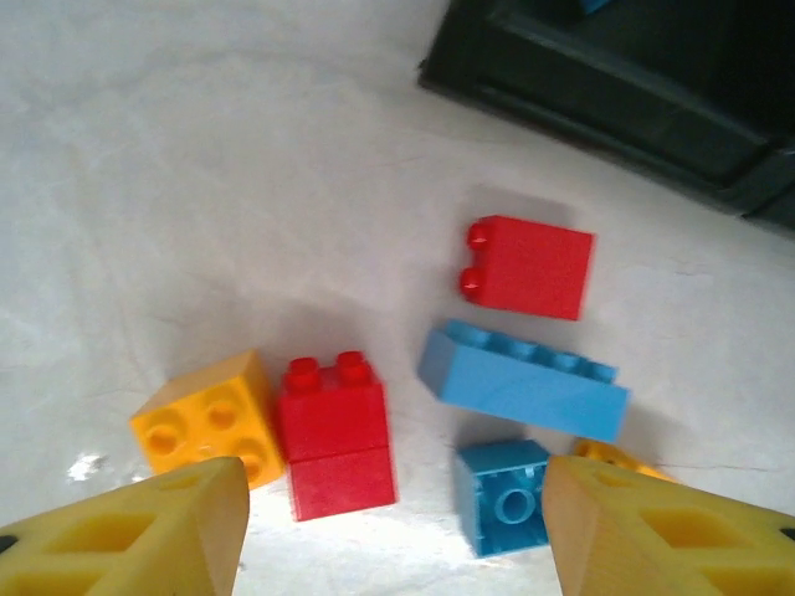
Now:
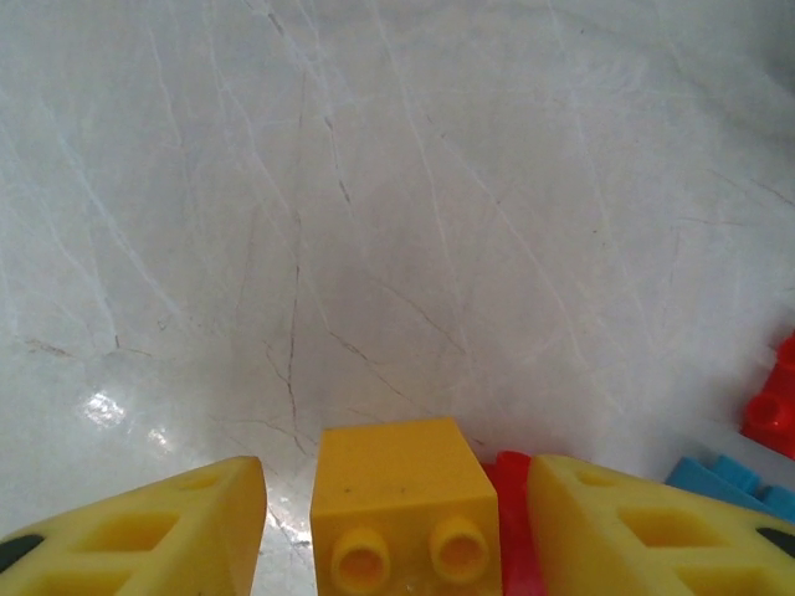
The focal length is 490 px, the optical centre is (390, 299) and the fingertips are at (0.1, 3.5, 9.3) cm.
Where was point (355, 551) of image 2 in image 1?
[159, 434]
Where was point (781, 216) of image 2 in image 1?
[441, 144]
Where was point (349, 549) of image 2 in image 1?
[153, 432]
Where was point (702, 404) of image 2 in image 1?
[430, 288]
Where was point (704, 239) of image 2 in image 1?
[393, 176]
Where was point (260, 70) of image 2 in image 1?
[36, 149]
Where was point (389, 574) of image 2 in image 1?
[184, 442]
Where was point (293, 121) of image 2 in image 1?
[73, 177]
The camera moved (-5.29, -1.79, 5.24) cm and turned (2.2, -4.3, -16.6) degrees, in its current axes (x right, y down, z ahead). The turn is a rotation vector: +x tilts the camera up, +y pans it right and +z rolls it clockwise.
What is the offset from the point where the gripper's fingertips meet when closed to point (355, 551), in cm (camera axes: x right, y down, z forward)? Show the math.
In image 1: (159, 434)
Lens distortion: small
With the camera's turn undone = (159, 434) rotated by (-2.2, 4.3, 16.6) degrees = (170, 384)
Shift in x = 170 − 355 = -185 px
Pixels from centre = 170 − 390 = -220 px
Depth = (focal length × move right − pixels from centre × move ahead) ÷ shift = (490 × (-5.29) − (-220) × 5.24) ÷ (-185) = (-2592.1 − (-1152.8)) ÷ (-185) = -1439.3 ÷ (-185) = 7.8 cm
Right of the camera = (x − centre x) × depth ÷ focal length = (355 − 390) × 7.8 ÷ 490 = -0.6 cm
Down from the camera = (y − centre y) × depth ÷ focal length = (551 − 299) × 7.8 ÷ 490 = 4.0 cm
Offset = (right, down, depth) − fingertips = (-0.6, 4.0, 7.8) − (0.1, 3.5, 9.3) = (-0.7, 0.5, -1.5) cm
Between the fingers? yes
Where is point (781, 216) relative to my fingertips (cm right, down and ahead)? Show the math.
In image 1: (441, 144)
Lens distortion: small
With the camera's turn undone = (441, 144) rotated by (-2.2, 4.3, 16.6) degrees = (517, 189)
Shift in x = 517 − 781 = -264 px
Pixels from centre = 517 − 390 = 127 px
Depth = (focal length × move right − pixels from centre × move ahead) ÷ shift = (490 × (-5.29) − 127 × 5.24) ÷ (-264) = (-2592.1 − 665.48) ÷ (-264) = -3257.58 ÷ (-264) = 12.3 cm
Right of the camera ≈ 10.0 cm
Down from the camera ≈ -2.1 cm
Offset = (right, down, depth) − fingertips = (10.0, -2.1, 12.3) − (0.1, 3.5, 9.3) = (9.9, -5.6, 3.0) cm
Between the fingers? no
